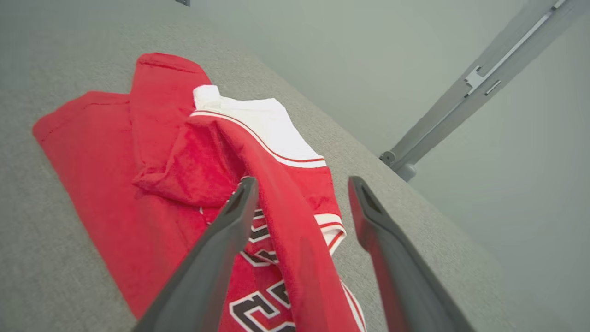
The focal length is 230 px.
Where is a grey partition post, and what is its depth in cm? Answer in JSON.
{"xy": [486, 79], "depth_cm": 43.0}
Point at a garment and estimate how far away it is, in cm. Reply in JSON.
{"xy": [152, 185], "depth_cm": 16.8}
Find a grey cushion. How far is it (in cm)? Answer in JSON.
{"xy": [74, 42], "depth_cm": 27.3}
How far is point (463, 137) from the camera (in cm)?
49.1
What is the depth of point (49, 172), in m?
0.173
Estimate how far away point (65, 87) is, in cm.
22.7
